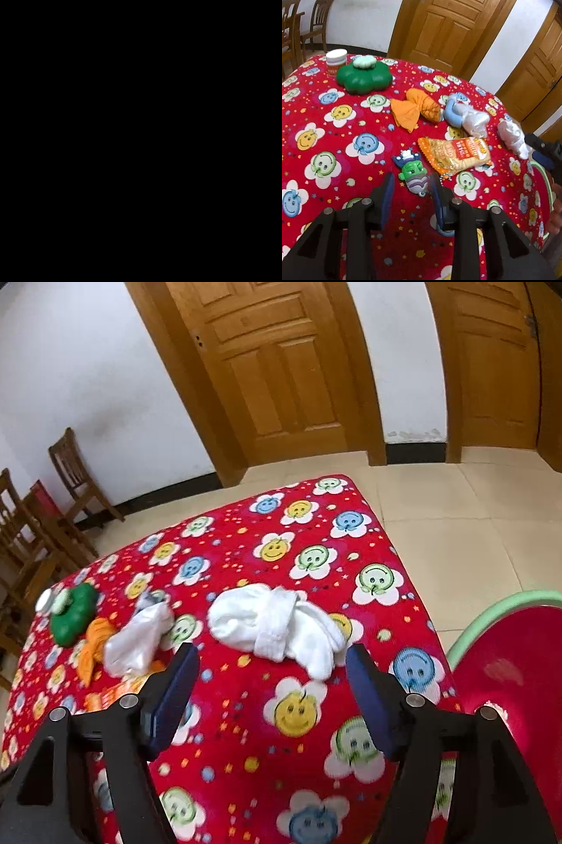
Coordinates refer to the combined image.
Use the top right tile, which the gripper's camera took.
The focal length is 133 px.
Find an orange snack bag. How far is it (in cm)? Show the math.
Pixel: (455, 155)
Endpoints: (454, 139), (454, 174)
Span in the image = 174 - 139 = 35 px
Physical span: about 3.9 cm
Distance = focal length * physical span / span in the image = 133 * 3.9 / 35 = 14.8 cm
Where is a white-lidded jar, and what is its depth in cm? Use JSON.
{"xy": [336, 61], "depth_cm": 16.4}
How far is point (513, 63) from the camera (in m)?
0.904
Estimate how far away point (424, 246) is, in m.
0.094
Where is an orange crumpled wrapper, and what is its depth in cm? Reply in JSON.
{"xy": [413, 108], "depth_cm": 16.4}
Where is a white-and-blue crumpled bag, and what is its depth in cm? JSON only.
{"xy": [469, 117], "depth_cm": 15.6}
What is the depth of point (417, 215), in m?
0.110
